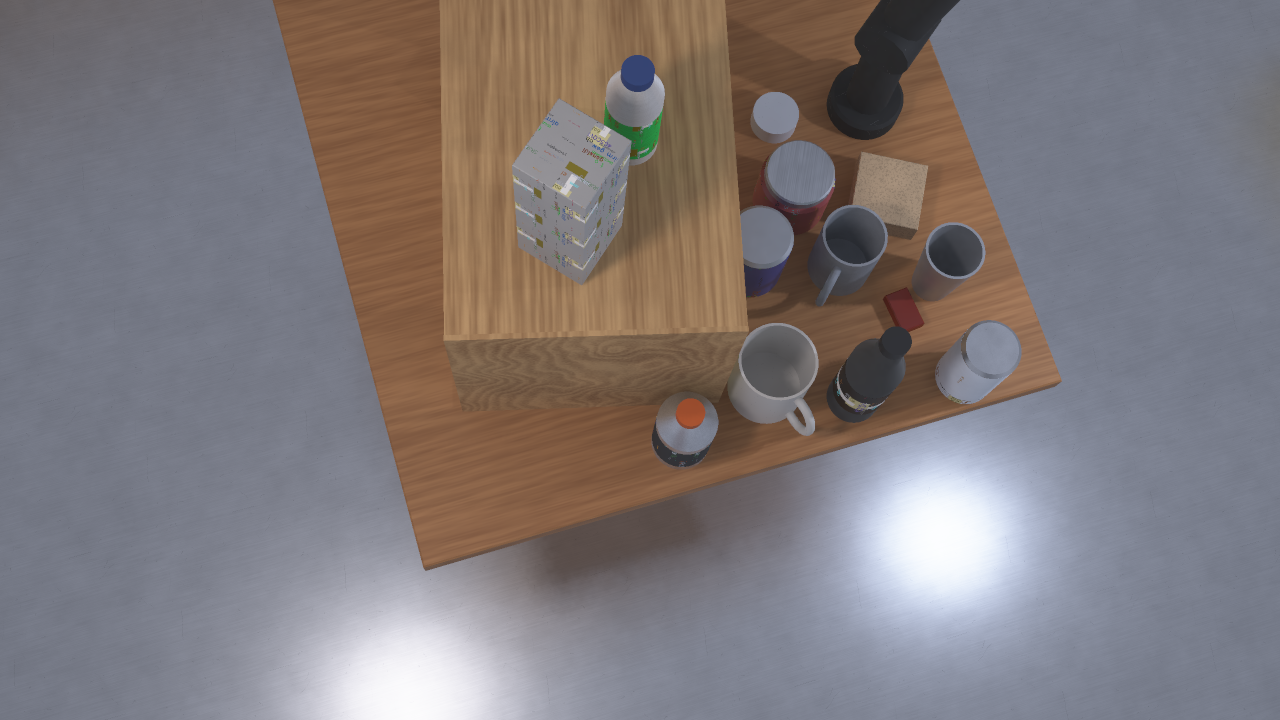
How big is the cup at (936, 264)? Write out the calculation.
True span ≈ 9.4 cm
Endpoints: (912, 284), (977, 233)
Span in the image = √((977 - 912)² + (284 - 233)²) = 83 px
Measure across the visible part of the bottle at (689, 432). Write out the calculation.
True span ≈ 6.3 cm
Endpoints: (655, 421), (712, 440)
Span in the image = √((712 - 655)² + (440 - 421)²) = 60 px
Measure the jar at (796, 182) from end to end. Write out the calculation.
True span ≈ 8.7 cm
Endpoints: (777, 210), (821, 148)
Span in the image = √((821 - 777)² + (210 - 148)²) = 76 px
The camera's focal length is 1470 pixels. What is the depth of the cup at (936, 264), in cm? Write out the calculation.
Depth = focal length · true span / span in the image = 1470 · 9.4 / 83 = 166.5 cm
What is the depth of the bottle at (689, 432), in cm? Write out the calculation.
Depth = focal length · true span / span in the image = 1470 · 6.3 / 60 = 154.3 cm
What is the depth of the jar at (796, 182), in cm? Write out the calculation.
Depth = focal length · true span / span in the image = 1470 · 8.7 / 76 = 168.3 cm
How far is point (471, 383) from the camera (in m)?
1.539
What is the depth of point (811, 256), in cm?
169.8
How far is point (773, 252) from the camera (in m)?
1.610
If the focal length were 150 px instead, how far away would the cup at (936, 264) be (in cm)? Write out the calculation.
Depth = focal length · true span / span in the image = 150 · 9.4 / 83 = 17.0 cm
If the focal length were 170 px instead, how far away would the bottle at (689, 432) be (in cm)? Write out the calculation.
Depth = focal length · true span / span in the image = 170 · 6.3 / 60 = 17.9 cm
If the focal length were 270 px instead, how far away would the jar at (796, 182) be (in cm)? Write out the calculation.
Depth = focal length · true span / span in the image = 270 · 8.7 / 76 = 30.9 cm
